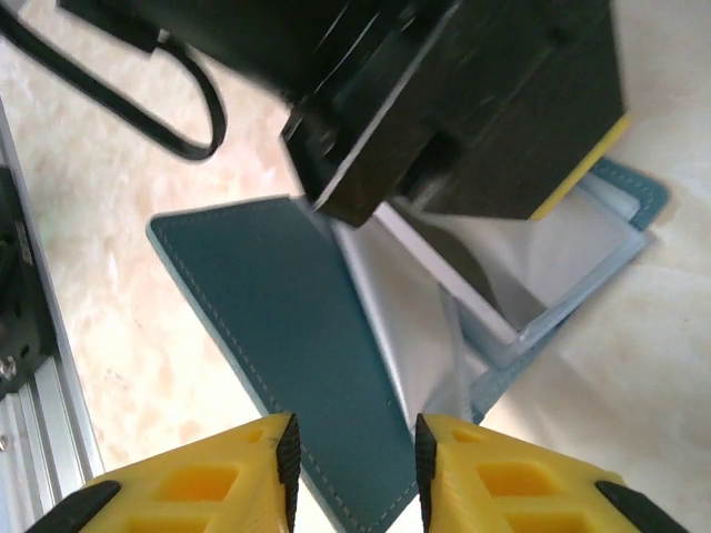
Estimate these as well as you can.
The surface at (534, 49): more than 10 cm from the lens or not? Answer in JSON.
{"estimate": false}
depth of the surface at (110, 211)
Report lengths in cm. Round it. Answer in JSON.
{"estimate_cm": 29}
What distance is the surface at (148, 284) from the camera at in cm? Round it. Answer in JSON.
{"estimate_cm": 26}
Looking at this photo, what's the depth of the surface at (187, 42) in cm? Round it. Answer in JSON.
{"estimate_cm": 8}
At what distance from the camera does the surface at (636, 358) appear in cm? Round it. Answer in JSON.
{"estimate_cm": 14}
